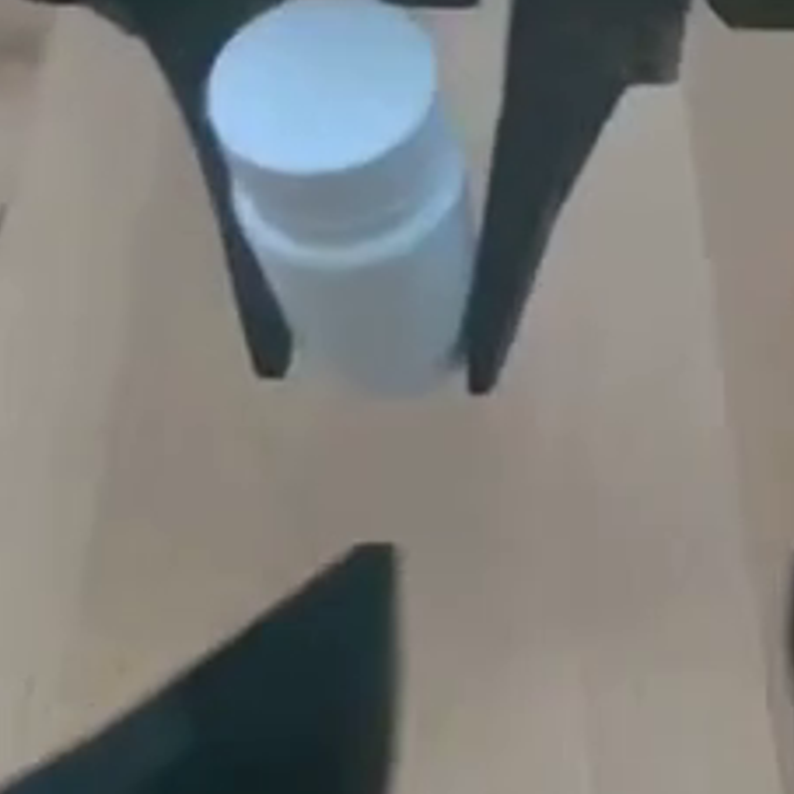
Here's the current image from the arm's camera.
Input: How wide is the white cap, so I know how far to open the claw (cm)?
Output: around 3.4 centimetres
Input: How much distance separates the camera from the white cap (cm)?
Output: around 17.0 centimetres
